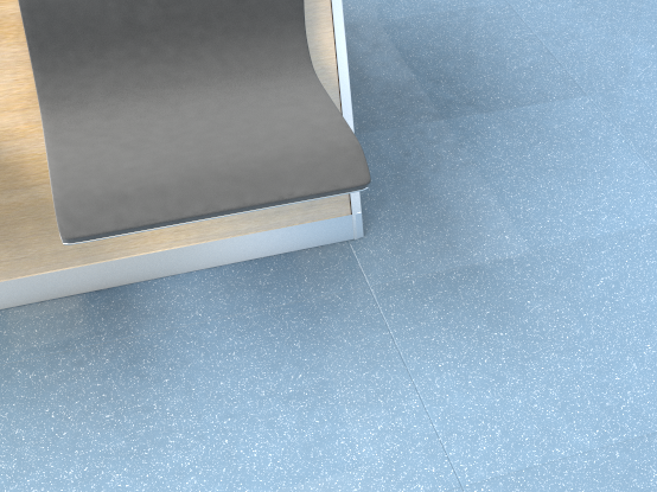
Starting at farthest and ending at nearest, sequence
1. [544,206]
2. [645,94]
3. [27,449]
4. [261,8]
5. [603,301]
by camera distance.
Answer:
[645,94] → [544,206] → [603,301] → [261,8] → [27,449]

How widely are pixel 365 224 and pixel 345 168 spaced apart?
0.51 m

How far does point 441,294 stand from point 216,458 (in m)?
0.56

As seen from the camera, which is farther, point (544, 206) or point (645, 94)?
point (645, 94)

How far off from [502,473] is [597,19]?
1576 millimetres

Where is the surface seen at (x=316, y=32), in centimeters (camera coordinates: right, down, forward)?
(-2, -41, 201)

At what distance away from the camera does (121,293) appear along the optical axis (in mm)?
2066

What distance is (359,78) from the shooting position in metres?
2.63

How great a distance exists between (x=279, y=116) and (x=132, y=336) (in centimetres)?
50

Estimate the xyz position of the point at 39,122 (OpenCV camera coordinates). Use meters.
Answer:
(-0.52, -0.22, 1.93)

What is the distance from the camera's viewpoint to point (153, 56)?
6.25ft

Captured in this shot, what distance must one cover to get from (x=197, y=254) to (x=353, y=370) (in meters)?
0.41

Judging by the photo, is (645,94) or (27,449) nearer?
(27,449)

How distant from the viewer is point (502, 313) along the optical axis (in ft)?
6.62

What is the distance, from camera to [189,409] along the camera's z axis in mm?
1853

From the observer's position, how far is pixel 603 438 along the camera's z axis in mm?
1796

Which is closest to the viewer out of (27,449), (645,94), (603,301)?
(27,449)

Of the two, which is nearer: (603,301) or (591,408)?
(591,408)

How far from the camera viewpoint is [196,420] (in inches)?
72.2

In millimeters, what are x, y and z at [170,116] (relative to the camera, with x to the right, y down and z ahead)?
(-272, -224, 1832)

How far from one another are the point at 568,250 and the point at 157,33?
930 mm

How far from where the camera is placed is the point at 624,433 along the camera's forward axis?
70.9 inches

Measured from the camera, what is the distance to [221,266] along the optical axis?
2122mm
